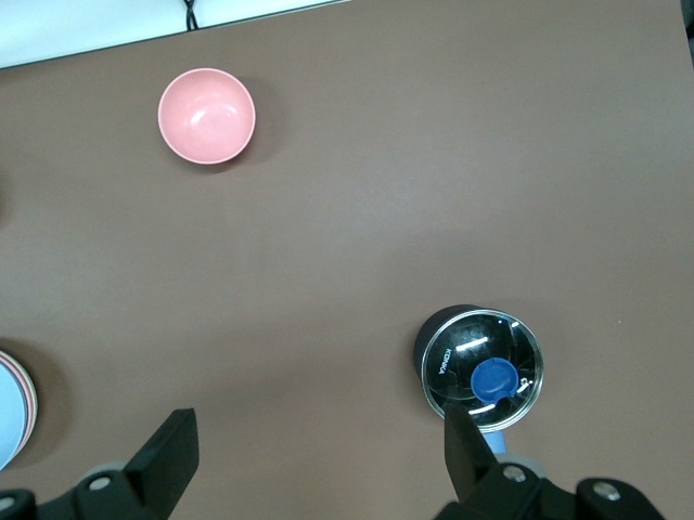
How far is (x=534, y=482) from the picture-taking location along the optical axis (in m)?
0.101

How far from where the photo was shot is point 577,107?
2.144 feet

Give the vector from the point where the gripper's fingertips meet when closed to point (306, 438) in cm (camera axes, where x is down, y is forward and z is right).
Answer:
(22.0, 49.9, -5.8)

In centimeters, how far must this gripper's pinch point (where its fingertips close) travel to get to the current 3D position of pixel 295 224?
50.5

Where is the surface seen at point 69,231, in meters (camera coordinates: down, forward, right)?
(-0.047, 0.642, -0.432)

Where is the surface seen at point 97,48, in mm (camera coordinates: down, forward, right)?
(-326, 633, -385)

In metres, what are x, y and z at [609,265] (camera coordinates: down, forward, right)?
(0.007, 0.664, 0.415)

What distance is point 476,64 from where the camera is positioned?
0.648m

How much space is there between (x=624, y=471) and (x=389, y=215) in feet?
1.861

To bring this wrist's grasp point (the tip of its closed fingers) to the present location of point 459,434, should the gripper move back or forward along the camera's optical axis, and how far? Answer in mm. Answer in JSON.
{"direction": "back", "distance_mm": 36}

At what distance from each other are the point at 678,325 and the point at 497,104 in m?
0.460

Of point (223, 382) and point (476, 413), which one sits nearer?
point (476, 413)

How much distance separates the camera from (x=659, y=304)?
2.194ft

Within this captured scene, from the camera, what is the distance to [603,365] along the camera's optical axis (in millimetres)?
670

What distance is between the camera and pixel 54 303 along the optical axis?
0.644 m

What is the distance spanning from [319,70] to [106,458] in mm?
692

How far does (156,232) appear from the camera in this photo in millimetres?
645

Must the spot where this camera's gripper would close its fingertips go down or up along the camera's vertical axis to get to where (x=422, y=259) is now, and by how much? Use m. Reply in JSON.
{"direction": "up", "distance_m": 0.063}

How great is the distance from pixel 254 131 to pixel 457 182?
32.3 cm

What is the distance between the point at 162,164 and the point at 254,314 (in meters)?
0.272

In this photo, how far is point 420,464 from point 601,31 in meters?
0.741

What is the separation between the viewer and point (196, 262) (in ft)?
2.127

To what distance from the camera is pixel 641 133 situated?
657 millimetres

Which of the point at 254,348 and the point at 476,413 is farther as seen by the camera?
the point at 254,348
